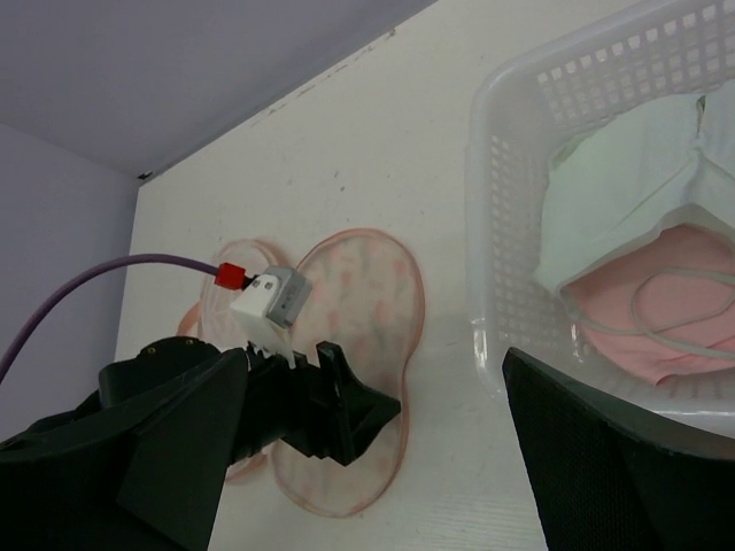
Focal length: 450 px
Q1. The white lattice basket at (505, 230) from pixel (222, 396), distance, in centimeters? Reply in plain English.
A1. The real-world distance between the white lattice basket at (505, 230) and pixel (222, 396) is approximately 26.7 centimeters.

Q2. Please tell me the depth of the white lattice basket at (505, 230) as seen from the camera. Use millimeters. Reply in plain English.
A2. The white lattice basket at (505, 230) appears at a camera distance of 339 millimeters.

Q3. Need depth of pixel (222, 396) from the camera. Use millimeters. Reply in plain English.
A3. Pixel (222, 396) has a depth from the camera of 121 millimeters.

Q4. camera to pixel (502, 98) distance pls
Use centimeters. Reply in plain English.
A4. The camera is separated from pixel (502, 98) by 34.9 centimeters.

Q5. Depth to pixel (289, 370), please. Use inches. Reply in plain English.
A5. Pixel (289, 370) sits 13.5 inches from the camera.

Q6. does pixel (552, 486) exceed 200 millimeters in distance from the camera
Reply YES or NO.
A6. NO

